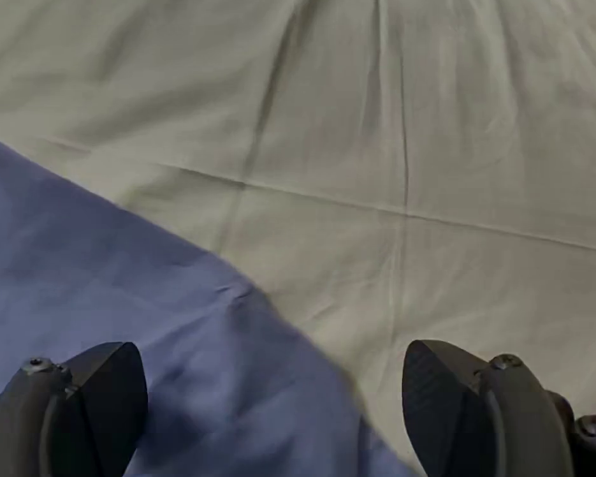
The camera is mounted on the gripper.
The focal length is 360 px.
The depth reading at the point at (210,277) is 5.5 inches.
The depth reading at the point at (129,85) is 6.8 inches.
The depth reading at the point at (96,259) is 5.4 inches.
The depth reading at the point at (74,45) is 7.1 inches.
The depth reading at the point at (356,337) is 5.5 inches.
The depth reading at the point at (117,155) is 6.2 inches.
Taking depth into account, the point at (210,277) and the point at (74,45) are 7.1 inches apart.
